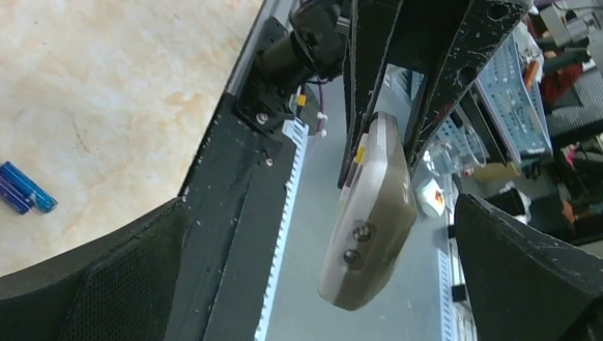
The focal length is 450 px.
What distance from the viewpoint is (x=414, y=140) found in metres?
0.21

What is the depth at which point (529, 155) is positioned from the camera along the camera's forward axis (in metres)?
0.96

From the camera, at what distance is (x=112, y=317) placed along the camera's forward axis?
0.09 meters

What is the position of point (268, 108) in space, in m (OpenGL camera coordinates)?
(-0.038, 0.074, -0.527)

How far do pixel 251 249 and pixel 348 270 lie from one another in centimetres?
32.2

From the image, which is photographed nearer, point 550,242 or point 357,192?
point 550,242

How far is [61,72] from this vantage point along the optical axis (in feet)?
1.20

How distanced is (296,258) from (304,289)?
1.31 inches

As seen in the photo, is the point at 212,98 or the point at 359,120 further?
the point at 212,98

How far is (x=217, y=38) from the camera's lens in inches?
20.74

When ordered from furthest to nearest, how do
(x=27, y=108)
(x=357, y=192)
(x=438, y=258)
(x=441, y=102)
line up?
(x=438, y=258)
(x=27, y=108)
(x=441, y=102)
(x=357, y=192)

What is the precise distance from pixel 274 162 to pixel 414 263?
30.8 centimetres

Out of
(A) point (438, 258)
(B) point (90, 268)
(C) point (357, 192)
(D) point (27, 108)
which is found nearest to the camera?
(B) point (90, 268)

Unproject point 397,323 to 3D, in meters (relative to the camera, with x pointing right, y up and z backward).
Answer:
(0.128, -0.203, -0.598)

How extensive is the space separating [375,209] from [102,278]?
72 millimetres

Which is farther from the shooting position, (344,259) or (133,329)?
(344,259)

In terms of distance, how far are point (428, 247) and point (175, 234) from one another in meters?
0.67

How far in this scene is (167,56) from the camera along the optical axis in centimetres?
45.7

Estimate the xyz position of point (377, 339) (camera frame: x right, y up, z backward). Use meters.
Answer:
(0.094, -0.205, -0.551)

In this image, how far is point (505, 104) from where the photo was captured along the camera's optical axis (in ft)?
2.83

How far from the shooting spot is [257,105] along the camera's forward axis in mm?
520

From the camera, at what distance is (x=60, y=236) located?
322 mm

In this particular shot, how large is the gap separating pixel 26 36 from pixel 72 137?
0.09 meters
